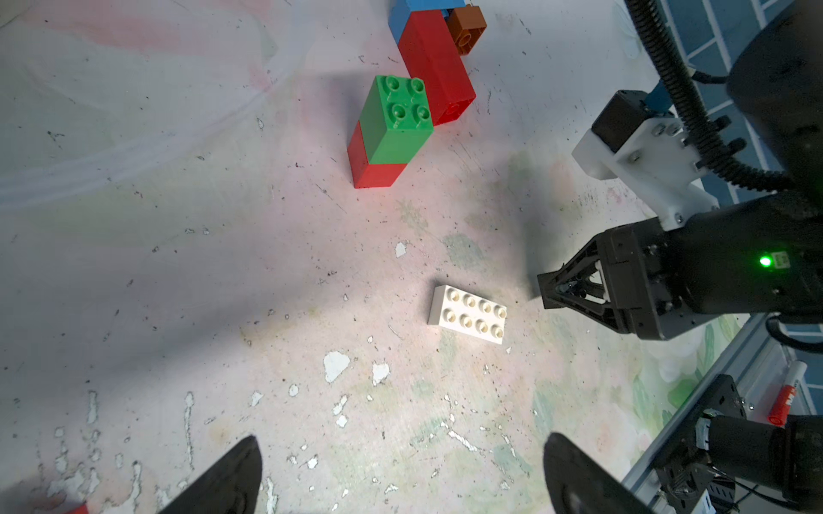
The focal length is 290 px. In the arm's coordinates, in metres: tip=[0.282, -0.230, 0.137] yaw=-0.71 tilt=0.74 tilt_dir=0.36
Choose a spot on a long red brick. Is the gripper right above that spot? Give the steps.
Long red brick: at (439, 67)
Spot straight below the gripper: (333, 378)
Gap right in the picture ~ 0.073 m
Gap up in the picture ~ 0.231 m
Picture right, in the arm's axes = (cos(yaw), sin(yaw)) = (cos(-0.71), sin(-0.71)) = (0.758, -0.652)
Picture up, in the arm's axes = (-sin(yaw), cos(yaw)) = (0.652, 0.758)
Move = gap right * picture right + gap up * picture up = 0.073 * (0.758, -0.652) + 0.231 * (0.652, 0.758) = (0.206, 0.128) m
Target = tip + move = (0.282, -0.230) + (0.206, 0.128) = (0.488, -0.102) m
Length of the move = sqrt(0.206**2 + 0.128**2) = 0.243 m
Lined up (within 0.02 m)? 0.243 >= 0.02, so no
